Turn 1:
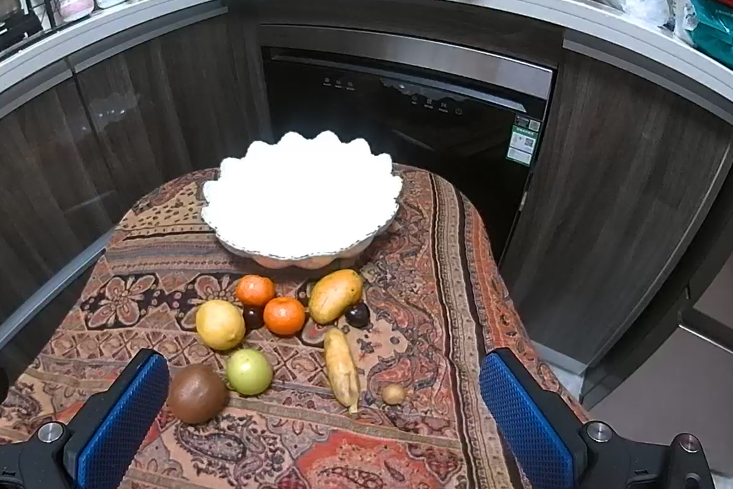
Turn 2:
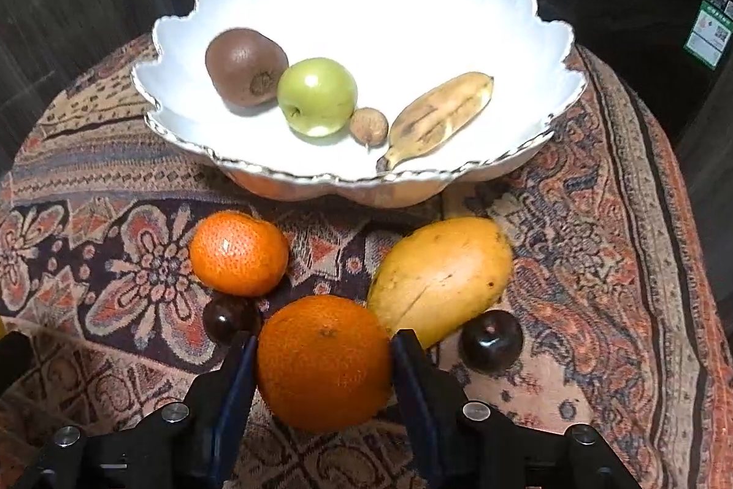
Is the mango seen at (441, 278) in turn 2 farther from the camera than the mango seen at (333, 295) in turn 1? Nope.
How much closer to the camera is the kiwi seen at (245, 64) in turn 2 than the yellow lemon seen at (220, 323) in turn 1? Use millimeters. 179
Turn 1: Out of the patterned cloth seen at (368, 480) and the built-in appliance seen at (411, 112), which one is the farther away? built-in appliance
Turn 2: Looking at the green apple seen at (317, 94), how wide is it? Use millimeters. 47
